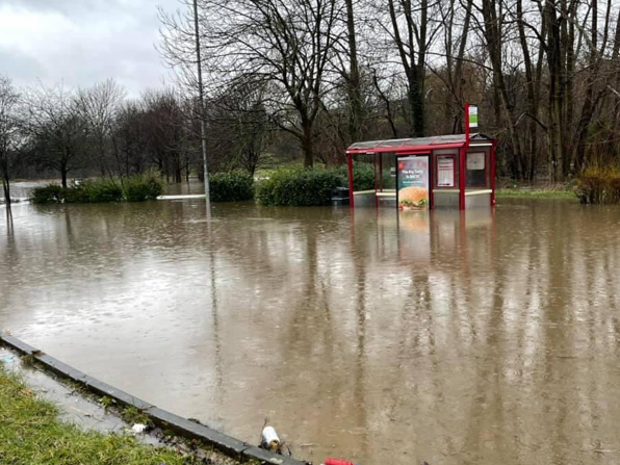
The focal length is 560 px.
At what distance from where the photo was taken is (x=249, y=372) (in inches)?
191

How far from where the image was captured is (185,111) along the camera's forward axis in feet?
101

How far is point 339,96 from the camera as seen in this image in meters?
25.1

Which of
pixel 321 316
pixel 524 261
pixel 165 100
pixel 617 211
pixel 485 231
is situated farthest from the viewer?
pixel 165 100

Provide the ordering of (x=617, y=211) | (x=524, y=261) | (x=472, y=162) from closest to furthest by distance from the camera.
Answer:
1. (x=524, y=261)
2. (x=617, y=211)
3. (x=472, y=162)

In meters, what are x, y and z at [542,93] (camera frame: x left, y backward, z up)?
(-11.85, -28.75, 7.11)

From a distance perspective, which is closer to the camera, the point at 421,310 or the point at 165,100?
the point at 421,310

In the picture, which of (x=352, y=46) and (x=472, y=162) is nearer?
(x=472, y=162)

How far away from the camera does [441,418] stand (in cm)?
383

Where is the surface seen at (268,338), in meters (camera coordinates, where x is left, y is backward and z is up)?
(0.42, -5.80, -1.10)

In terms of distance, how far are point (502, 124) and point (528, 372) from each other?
88.8 ft

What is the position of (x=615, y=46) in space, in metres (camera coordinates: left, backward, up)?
(-11.66, -21.55, 7.11)

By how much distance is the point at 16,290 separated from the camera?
8.55m

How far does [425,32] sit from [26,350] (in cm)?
2713

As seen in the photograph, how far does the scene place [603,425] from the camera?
363 centimetres

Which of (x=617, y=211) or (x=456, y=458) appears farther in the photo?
(x=617, y=211)

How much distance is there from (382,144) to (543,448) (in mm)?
16658

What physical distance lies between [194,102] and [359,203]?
9709 millimetres

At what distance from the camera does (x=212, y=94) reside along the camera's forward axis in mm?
23588

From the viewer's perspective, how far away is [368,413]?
3.98 metres

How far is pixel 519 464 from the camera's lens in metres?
3.23

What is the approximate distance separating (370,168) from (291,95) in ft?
15.1

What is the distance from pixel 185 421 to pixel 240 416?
16.6 inches
